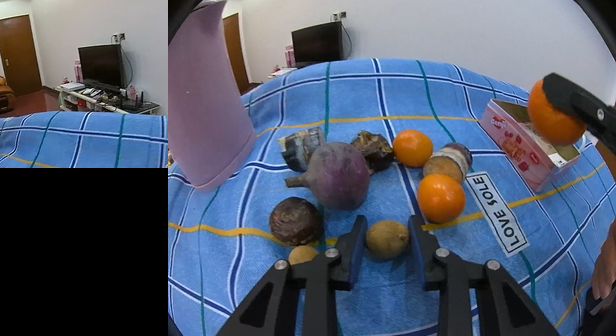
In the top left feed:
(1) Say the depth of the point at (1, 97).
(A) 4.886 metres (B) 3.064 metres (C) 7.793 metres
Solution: (B) 3.064 metres
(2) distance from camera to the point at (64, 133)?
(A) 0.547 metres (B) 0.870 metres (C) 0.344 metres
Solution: (C) 0.344 metres
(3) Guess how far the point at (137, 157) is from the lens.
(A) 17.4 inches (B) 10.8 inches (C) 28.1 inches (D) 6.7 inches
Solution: (B) 10.8 inches
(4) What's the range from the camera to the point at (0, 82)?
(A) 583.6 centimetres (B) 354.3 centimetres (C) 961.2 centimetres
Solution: (B) 354.3 centimetres
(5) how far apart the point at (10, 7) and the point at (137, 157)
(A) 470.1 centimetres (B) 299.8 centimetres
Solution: (A) 470.1 centimetres
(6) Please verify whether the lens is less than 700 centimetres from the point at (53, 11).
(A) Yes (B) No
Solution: (A) Yes
